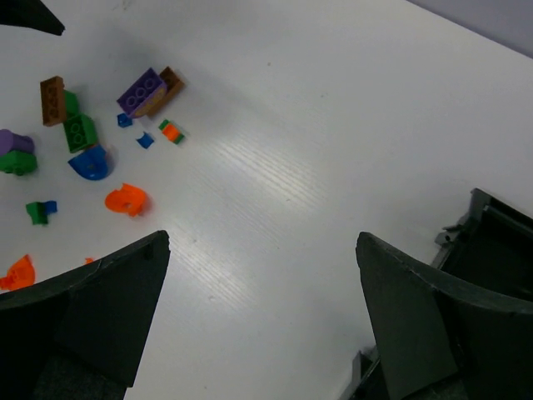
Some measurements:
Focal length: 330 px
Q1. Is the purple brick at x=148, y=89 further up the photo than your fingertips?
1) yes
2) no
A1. 1

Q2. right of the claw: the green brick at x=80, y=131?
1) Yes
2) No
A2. 2

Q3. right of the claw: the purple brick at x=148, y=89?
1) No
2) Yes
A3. 1

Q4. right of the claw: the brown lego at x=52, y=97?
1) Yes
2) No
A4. 2

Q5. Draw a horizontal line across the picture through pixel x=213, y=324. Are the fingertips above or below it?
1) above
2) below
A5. 1

